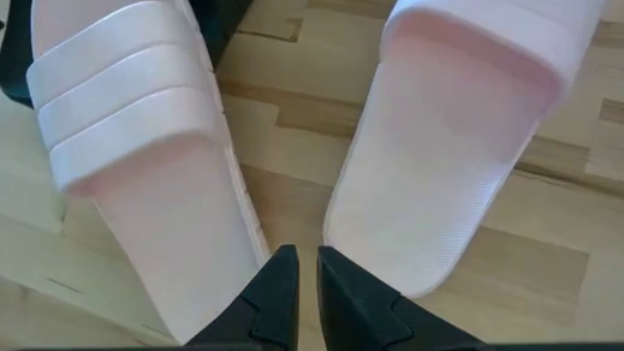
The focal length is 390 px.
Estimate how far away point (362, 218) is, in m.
0.22
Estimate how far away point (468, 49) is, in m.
0.20
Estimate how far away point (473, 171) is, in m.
0.21
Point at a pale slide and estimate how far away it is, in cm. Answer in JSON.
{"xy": [487, 39], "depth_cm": 18.1}
